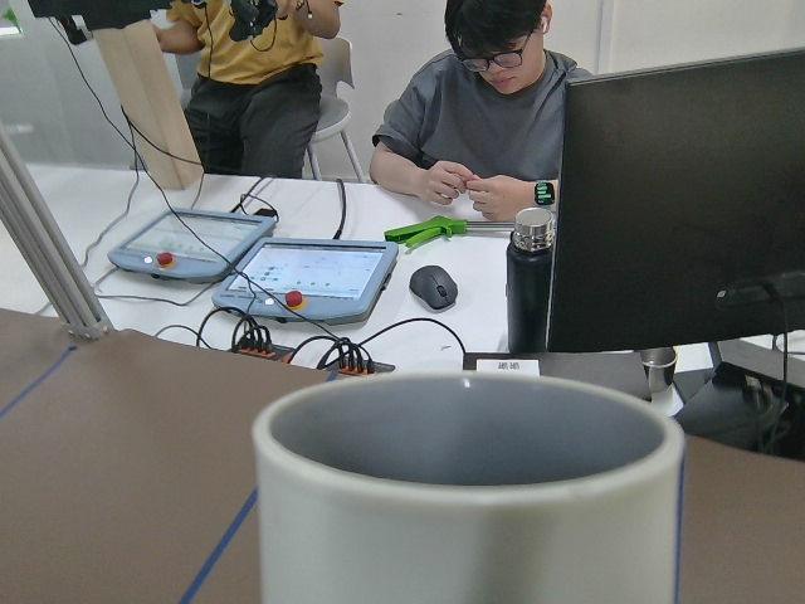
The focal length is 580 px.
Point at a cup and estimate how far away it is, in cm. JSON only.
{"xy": [448, 472], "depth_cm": 15.0}
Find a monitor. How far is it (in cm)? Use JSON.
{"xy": [681, 248], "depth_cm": 57.7}
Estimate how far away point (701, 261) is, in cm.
58.7
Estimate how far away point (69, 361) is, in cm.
81.8
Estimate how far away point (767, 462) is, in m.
0.563
